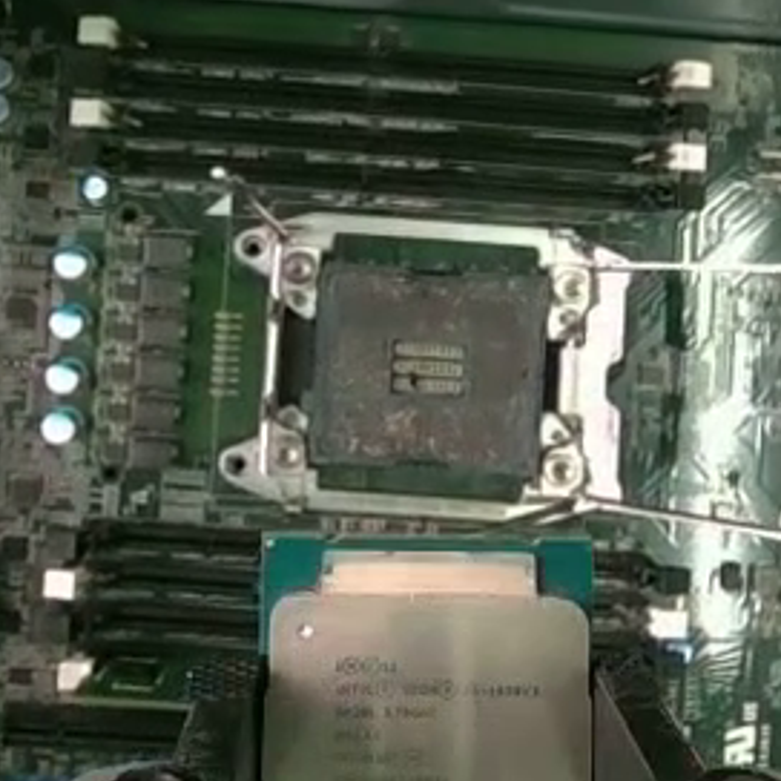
**Question:** Let's figure out how wide the socket at (429, 374) is. Reply in plain English.
**Answer:** 8.6 cm, roughly.

**Question:** Which is farther away in this picture, the socket at (429, 374) or the cpu at (423, 733)? Reply in plain English.
**Answer:** Farther: the socket

